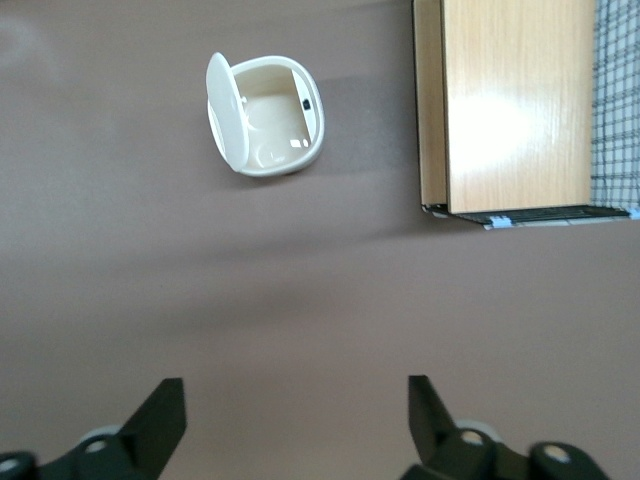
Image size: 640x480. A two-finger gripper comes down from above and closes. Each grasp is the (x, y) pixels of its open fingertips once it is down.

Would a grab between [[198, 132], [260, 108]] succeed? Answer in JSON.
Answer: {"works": true}

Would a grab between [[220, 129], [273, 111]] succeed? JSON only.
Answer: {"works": true}

